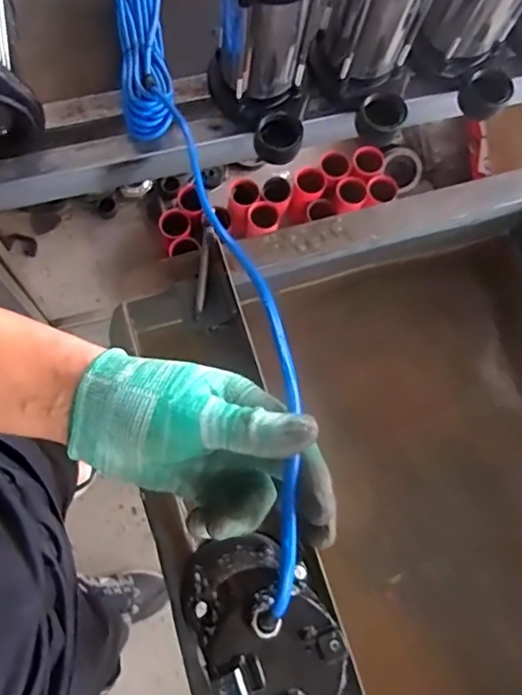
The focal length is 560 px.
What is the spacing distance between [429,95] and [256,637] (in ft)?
2.167

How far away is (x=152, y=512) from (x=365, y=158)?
110.4cm

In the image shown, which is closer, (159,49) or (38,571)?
(38,571)

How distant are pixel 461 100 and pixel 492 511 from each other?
543 mm

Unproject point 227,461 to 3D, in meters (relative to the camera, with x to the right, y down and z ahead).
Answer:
(-0.021, 0.067, 0.324)

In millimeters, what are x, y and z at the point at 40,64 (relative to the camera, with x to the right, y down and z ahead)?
(-284, -361, 694)

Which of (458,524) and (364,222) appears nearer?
(364,222)

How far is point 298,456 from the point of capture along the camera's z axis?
0.950ft

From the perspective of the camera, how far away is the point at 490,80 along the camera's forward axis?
0.691 metres

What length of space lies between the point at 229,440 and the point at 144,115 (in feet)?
1.569

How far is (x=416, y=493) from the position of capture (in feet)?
2.744

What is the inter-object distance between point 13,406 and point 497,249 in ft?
2.323

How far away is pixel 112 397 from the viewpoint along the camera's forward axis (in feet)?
0.963

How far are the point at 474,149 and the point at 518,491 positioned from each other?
1000mm

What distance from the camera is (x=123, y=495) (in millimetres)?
1311

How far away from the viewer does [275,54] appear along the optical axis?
0.641 m

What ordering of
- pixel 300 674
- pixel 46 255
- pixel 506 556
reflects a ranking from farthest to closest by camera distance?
pixel 46 255 > pixel 506 556 > pixel 300 674

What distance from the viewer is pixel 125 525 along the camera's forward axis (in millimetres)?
1288

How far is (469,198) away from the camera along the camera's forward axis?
2.302 feet

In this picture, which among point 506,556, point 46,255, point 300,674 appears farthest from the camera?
point 46,255

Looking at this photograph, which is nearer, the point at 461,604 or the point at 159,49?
the point at 159,49

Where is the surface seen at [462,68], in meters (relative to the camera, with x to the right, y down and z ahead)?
(0.240, -0.337, 0.709)

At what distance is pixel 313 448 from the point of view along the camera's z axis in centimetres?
29.3
